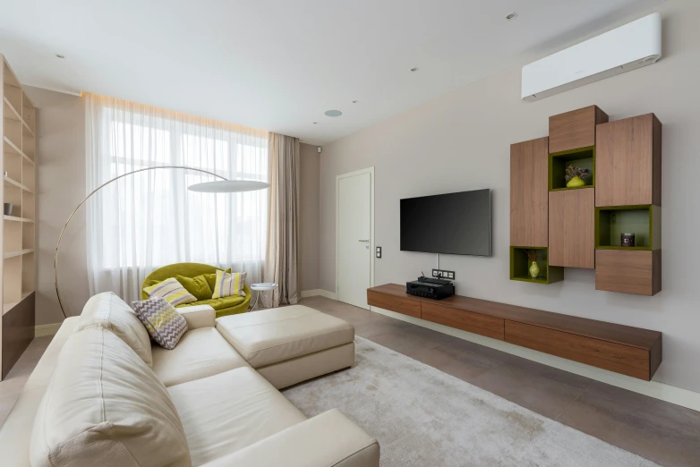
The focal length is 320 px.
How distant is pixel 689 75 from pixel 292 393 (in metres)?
3.64

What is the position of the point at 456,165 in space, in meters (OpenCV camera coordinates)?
(1.24, -0.80, 3.73)

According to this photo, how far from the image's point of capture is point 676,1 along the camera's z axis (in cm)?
226

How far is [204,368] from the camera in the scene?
6.47ft

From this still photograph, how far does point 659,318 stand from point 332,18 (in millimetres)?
3340

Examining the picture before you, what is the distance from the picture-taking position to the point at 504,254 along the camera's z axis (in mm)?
3271

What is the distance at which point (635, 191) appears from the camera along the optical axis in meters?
2.25

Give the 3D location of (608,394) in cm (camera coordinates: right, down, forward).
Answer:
(194, 121, 239)

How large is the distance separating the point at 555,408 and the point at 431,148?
294 cm

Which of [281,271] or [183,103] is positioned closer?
[183,103]

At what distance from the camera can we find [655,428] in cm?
199

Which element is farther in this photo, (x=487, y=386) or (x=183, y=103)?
(x=183, y=103)

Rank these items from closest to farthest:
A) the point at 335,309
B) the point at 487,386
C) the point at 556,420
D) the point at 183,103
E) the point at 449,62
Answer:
1. the point at 556,420
2. the point at 487,386
3. the point at 449,62
4. the point at 183,103
5. the point at 335,309

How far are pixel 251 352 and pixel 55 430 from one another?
62.2 inches

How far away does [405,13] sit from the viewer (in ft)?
7.94

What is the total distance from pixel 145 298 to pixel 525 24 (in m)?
4.74

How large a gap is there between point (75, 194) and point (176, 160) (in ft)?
3.97

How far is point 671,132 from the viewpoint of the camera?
230 cm

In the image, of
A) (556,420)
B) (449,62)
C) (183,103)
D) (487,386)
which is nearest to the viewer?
(556,420)

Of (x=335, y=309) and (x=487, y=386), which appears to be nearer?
(x=487, y=386)

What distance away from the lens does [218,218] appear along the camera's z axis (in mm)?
4797

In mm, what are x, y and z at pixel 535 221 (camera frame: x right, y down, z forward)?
(1650, -107, 2824)

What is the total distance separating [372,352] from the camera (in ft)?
10.5
